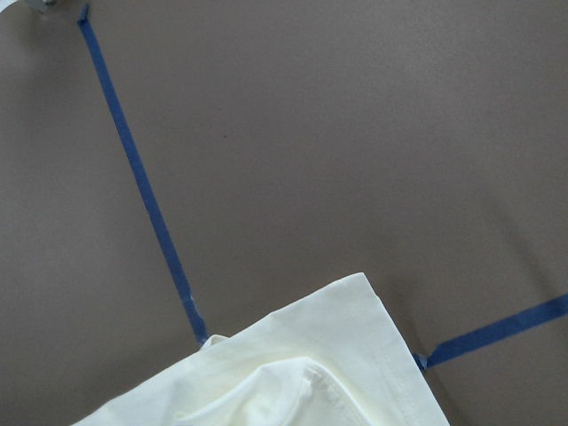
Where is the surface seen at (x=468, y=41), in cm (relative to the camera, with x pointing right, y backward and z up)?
(11.2, -25.1, 10.5)

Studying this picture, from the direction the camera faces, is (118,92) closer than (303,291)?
No

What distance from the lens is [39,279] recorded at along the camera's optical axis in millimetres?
333

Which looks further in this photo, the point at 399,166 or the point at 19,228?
the point at 19,228

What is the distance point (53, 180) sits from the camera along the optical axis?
33.9cm

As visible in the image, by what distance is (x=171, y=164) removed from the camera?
30.7 centimetres

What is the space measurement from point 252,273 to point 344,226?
70 millimetres

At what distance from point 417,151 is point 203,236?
0.509 ft

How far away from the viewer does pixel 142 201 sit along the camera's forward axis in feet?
1.02

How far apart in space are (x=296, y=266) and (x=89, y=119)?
0.21 m

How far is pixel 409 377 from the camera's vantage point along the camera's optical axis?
235 mm

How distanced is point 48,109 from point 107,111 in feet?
0.21

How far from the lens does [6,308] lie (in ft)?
1.12

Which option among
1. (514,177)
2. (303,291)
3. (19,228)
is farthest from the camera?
(19,228)

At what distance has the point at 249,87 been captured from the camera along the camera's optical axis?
0.29 metres

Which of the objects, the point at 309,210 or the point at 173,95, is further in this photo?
the point at 173,95

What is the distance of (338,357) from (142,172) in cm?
19.6

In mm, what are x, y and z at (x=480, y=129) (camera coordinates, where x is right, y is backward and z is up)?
(116, -244, 49)

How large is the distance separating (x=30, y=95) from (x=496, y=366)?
0.41 metres

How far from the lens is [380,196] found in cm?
25.8

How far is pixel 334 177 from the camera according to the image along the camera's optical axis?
268 mm

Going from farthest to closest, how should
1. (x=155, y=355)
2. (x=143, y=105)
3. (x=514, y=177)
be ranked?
(x=143, y=105) > (x=155, y=355) > (x=514, y=177)

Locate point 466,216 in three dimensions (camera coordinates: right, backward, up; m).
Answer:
(0.106, -0.241, -0.003)
